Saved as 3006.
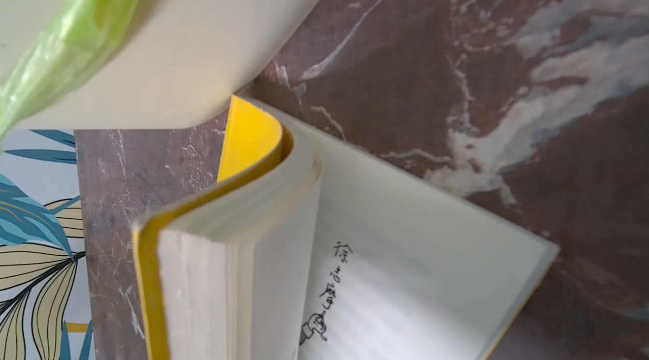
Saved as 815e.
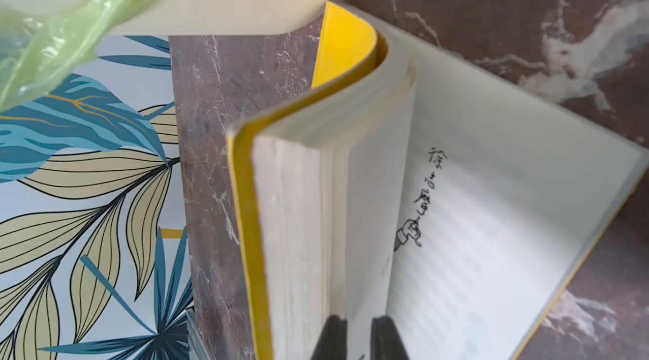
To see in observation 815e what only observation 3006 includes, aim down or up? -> Up.
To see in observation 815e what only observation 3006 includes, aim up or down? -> Up.
